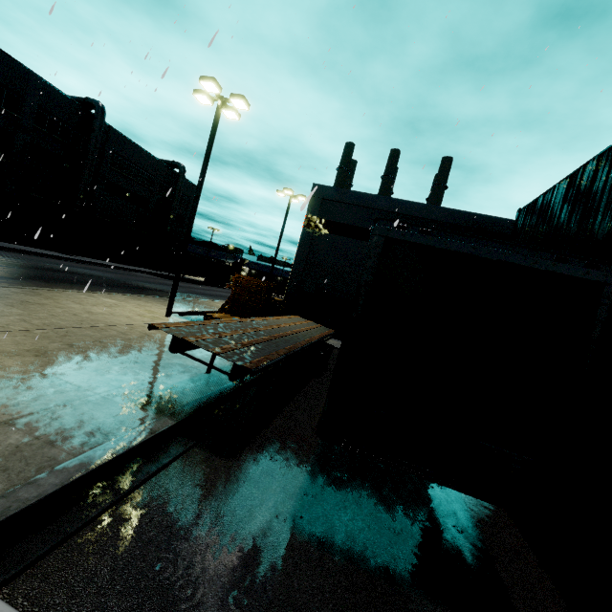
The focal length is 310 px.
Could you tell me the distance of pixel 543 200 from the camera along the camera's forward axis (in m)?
9.91

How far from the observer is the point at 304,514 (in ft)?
13.8

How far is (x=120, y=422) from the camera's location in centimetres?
477

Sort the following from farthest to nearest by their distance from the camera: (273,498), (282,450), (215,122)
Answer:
(215,122)
(282,450)
(273,498)

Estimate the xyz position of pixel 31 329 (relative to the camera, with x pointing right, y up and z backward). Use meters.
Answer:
(-6.90, -0.59, -7.68)

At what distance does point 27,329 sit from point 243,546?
25.5 ft

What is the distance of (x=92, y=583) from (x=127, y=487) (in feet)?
3.78

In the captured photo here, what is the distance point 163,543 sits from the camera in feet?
10.7

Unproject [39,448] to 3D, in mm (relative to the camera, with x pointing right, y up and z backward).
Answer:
(-3270, -1756, -3758)

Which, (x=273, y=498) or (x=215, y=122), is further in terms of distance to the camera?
(x=215, y=122)

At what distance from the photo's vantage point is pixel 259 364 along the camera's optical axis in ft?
17.5

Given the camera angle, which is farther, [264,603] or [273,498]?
[273,498]

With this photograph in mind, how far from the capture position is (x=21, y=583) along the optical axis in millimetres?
2559

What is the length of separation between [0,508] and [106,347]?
18.3 feet

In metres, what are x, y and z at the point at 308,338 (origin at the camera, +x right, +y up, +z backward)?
(0.08, -1.05, -9.73)

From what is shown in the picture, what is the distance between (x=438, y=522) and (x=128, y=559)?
4348mm

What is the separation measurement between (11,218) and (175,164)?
73.1 feet

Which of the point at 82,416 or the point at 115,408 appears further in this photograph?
the point at 115,408

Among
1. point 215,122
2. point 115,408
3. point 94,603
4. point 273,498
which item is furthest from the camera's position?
point 215,122

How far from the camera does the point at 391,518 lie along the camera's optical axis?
182 inches

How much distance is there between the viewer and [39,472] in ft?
11.2

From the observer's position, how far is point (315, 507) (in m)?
4.43

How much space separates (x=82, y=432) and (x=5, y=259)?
74.2ft
